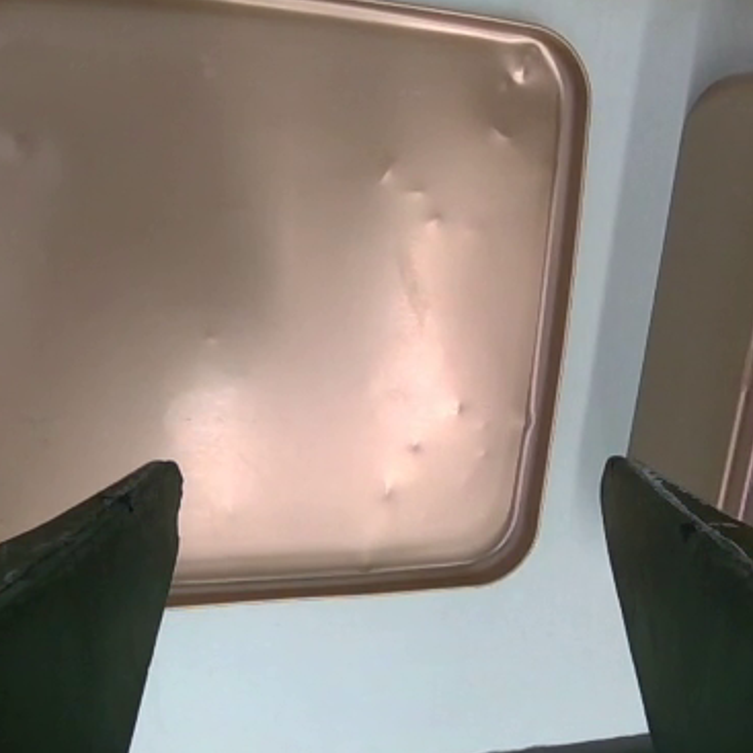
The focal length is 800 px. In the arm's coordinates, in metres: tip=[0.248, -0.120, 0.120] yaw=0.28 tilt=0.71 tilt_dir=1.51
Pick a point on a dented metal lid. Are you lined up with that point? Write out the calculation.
Dented metal lid: pixel (249, 397)
Where the gripper would land if it went straight down: (295, 365)
Error right in the picture ≈ -0.015 m
Error up in the picture ≈ -0.009 m
Picture right, in the arm's axes = (cos(yaw), sin(yaw)) = (cos(0.28), sin(0.28)) = (0.961, 0.276)
Picture up, in the arm's axes = (-sin(yaw), cos(yaw)) = (-0.276, 0.961)
Move = error right × picture right + error up × picture up = -0.015 × (0.961, 0.276) + (-0.009) × (-0.276, 0.961) = (-0.012, -0.013) m
Goal = tip + move = (0.248, -0.120) + (-0.012, -0.013) = (0.236, -0.133) m
Length of the move = √((-0.012)² + (-0.013)²) = 0.018 m
Lined up (within 0.02 m)? 0.018 < 0.02, so yes
